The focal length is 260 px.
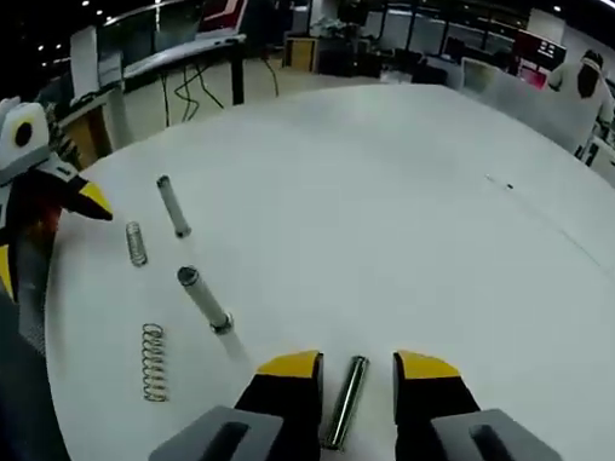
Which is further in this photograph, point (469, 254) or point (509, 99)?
point (509, 99)

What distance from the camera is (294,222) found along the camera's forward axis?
230 millimetres

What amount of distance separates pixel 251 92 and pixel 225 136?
10.139 feet

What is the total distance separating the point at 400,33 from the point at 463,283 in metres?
5.00

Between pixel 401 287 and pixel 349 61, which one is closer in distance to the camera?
pixel 401 287

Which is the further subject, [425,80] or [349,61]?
[349,61]

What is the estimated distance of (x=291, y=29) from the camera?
3917mm

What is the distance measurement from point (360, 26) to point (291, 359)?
5.09m

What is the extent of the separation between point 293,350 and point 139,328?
0.394 feet

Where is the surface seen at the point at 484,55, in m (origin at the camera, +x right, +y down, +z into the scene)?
(2.657, -2.927, 2.647)

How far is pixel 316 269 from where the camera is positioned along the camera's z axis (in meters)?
0.19

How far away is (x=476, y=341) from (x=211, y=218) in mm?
248

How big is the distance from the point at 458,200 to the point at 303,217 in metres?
0.18

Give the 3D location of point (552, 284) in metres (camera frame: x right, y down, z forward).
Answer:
(0.238, 0.052, 0.162)

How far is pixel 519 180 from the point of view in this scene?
0.30 m

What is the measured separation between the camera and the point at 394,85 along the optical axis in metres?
0.69

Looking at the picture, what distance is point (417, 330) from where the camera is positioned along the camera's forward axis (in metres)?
0.15

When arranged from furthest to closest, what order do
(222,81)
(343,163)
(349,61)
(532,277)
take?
(349,61), (222,81), (343,163), (532,277)

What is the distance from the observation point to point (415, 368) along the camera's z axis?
8.1 cm

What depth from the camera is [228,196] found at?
261mm

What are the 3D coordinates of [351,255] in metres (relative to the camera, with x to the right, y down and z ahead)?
(0.035, 0.020, 0.200)

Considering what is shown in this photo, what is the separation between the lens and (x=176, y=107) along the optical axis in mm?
2509

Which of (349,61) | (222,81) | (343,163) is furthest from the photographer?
(349,61)
